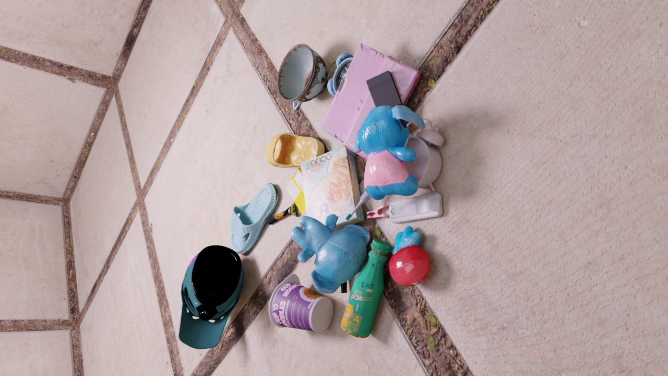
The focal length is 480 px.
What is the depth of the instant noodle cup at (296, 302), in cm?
117.1
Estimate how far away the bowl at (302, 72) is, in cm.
131.6
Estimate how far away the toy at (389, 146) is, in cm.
98.7
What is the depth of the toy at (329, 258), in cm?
109.2
